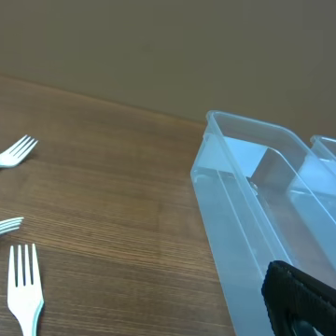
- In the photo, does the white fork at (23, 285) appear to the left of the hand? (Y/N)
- Y
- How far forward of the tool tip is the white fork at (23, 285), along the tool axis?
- 0.110 m
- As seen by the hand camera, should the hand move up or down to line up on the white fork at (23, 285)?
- down
